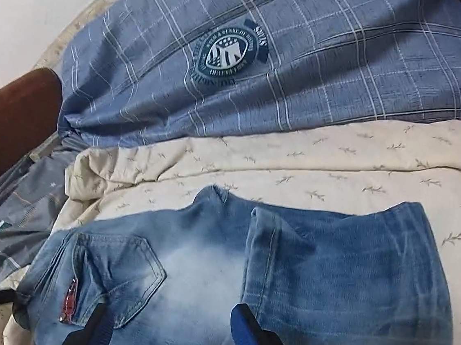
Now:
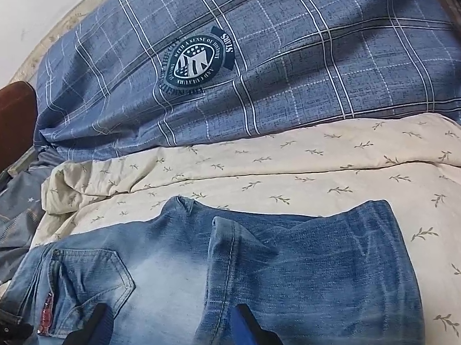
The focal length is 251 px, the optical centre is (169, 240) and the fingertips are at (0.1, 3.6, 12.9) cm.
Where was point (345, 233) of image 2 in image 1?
[383, 232]
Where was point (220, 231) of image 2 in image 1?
[261, 222]
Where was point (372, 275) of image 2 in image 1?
[407, 276]
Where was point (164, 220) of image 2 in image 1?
[197, 209]
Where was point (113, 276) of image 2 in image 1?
[142, 264]
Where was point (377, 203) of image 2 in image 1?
[413, 204]
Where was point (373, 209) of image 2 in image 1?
[408, 210]
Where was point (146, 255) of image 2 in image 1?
[177, 244]
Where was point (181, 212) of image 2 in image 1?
[214, 202]
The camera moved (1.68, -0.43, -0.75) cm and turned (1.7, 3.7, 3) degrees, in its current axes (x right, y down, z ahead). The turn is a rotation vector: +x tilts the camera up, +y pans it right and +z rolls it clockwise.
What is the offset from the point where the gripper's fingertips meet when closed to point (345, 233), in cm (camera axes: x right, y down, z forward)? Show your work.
Match in image 1: (383, 232)
Lens distortion: too large to triangulate
Depth by eye ≈ 15.6 cm
Right of the camera ≈ 13.4 cm
Down from the camera ≈ -0.6 cm
Offset = (right, down, depth) - fingertips = (13.4, -0.6, 15.6) - (0.1, 3.6, 12.9) = (13.3, -4.2, 2.7) cm
Between the fingers? no
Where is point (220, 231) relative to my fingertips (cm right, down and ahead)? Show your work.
Match in image 1: (261, 222)
Lens distortion: too large to triangulate
Depth by eye ≈ 19.6 cm
Right of the camera ≈ 4.1 cm
Down from the camera ≈ -0.8 cm
Offset = (right, down, depth) - fingertips = (4.1, -0.8, 19.6) - (0.1, 3.6, 12.9) = (4.0, -4.4, 6.7) cm
Between the fingers? no
